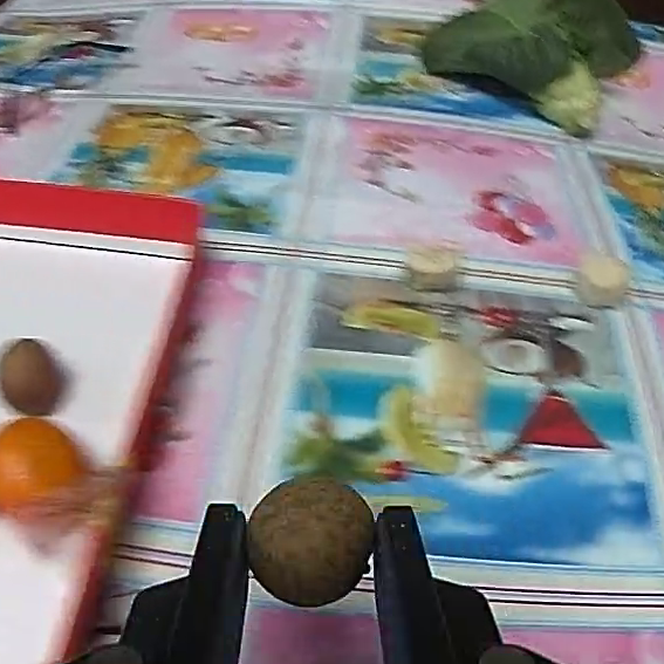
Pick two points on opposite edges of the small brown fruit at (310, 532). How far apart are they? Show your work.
True span ~ 2.1 cm
Endpoints: (310, 477), (310, 606)
Span in pixels = 606 - 477 = 129 px
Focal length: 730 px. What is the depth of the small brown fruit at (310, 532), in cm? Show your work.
Depth = focal length * true span / span in pixels = 730 * 2.1 / 129 = 11.9 cm
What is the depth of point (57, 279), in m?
0.275
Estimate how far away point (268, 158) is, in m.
0.363
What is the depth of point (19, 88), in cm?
42.0
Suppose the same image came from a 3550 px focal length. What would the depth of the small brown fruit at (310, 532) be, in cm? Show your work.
Depth = focal length * true span / span in pixels = 3550 * 2.1 / 129 = 57.8 cm
